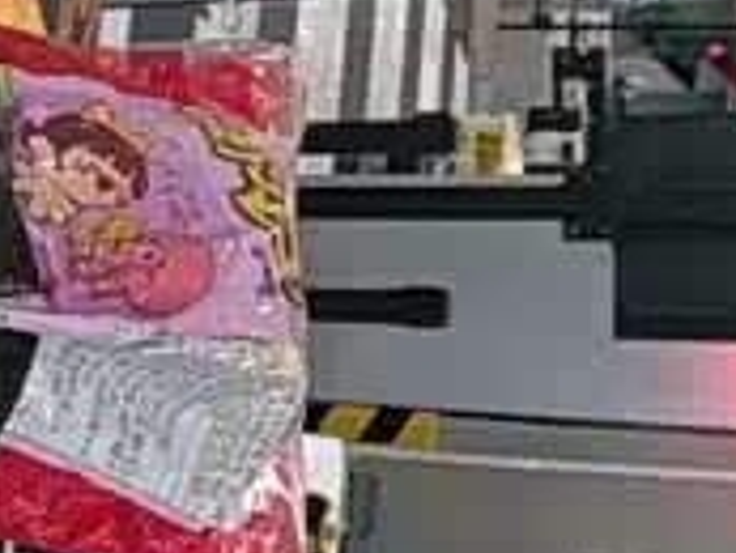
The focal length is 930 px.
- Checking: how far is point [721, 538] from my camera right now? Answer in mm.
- The camera is 1820 mm from point [721, 538].
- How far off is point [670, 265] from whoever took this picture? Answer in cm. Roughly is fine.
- Around 129 cm.
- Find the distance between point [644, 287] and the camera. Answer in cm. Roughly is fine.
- I'd say 131 cm.
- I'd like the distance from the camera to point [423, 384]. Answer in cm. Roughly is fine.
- It's 202 cm away.
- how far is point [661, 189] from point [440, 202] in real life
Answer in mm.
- Straight line: 302 mm.
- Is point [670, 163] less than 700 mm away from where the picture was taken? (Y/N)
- N
